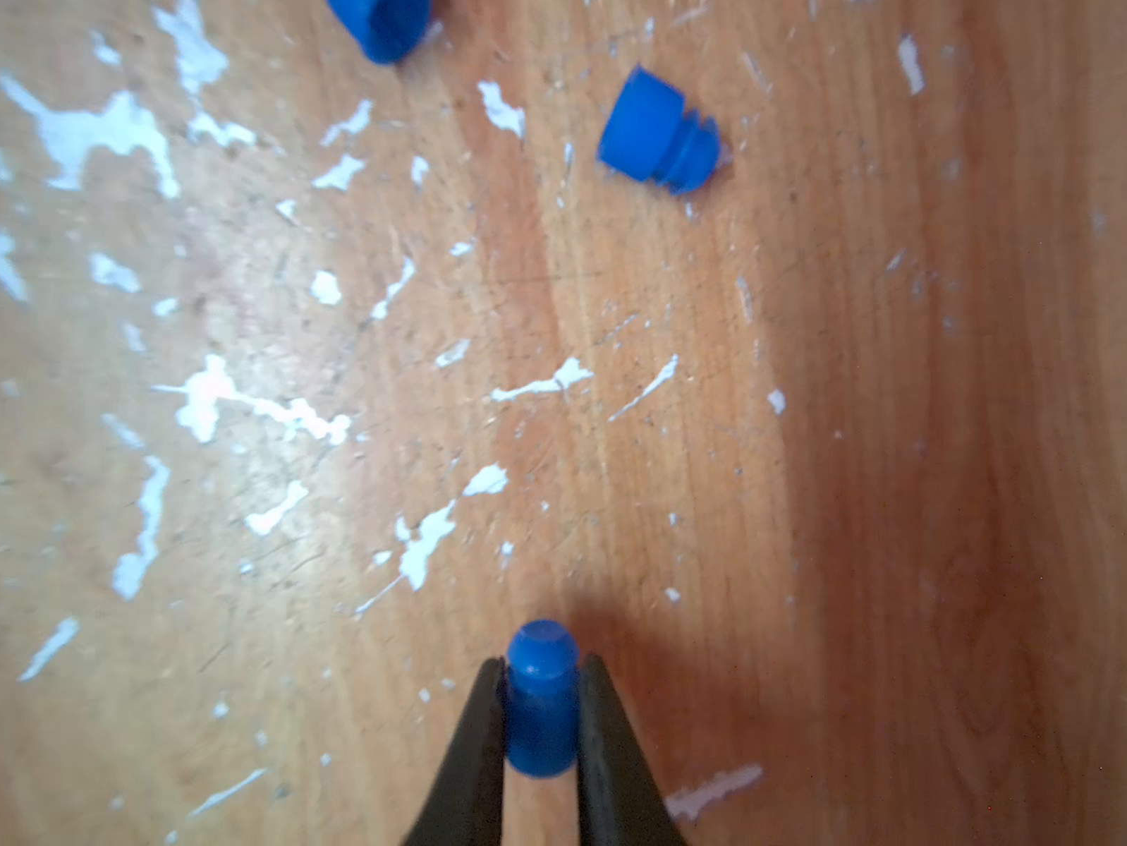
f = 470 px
| the blue stopper at (658, 144) longest dimension | 0.9 inches. |
| the blue stopper at (658, 144) camera depth | 3.5 inches. |
